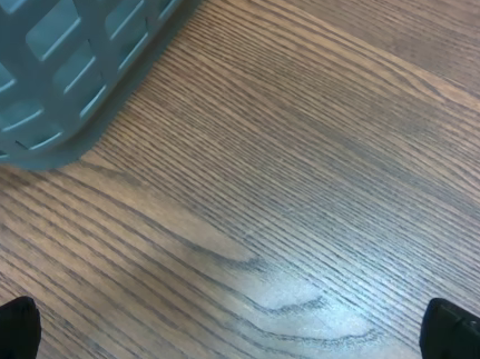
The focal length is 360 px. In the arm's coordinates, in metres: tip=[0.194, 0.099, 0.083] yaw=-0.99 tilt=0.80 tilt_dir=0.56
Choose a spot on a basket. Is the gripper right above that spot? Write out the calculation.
Basket: pixel (7, 68)
Going straight down, the gripper lands at: (219, 318)
Error right in the image ≈ -0.068 m
Error up in the image ≈ 0.075 m
Image right, in the arm's axes = (cos(yaw), sin(yaw)) = (cos(-0.99), sin(-0.99)) = (0.549, -0.836)
Image up, in the arm's axes = (-sin(yaw), cos(yaw)) = (0.836, 0.549)
Move = error right × image right + error up × image up = -0.068 × (0.549, -0.836) + 0.075 × (0.836, 0.549) = (0.025, 0.098) m
New position = tip + move = (0.194, 0.099) + (0.025, 0.098) = (0.219, 0.197) m
Distance to move = √(0.025² + 0.098²) = 0.101 m
Lined up (within 0.02 m)? 0.101 ≥ 0.02, so no
